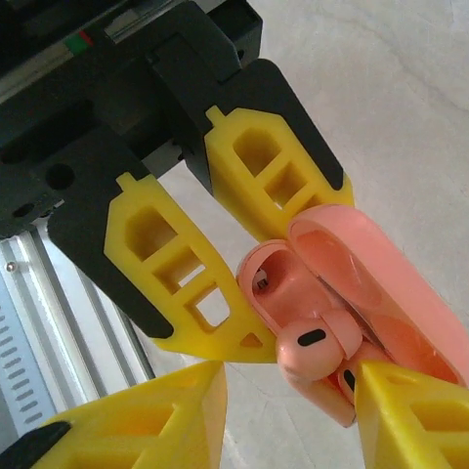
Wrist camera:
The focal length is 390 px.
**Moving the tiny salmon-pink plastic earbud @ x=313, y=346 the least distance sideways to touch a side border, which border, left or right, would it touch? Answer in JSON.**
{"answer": "right"}

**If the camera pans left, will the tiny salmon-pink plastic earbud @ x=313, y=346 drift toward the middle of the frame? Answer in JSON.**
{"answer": "no"}

